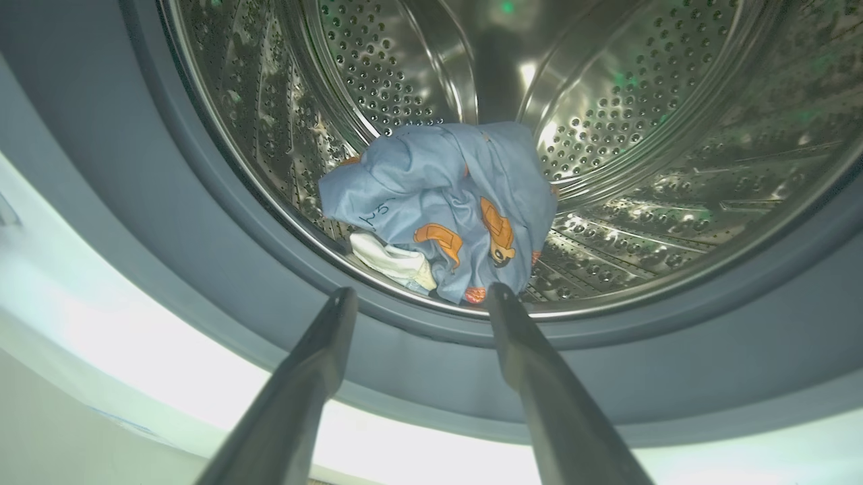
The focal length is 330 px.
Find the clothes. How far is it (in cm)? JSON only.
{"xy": [438, 203], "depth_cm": 20.1}
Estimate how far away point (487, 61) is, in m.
0.34
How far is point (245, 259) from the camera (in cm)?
15.3
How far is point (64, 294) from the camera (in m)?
0.12
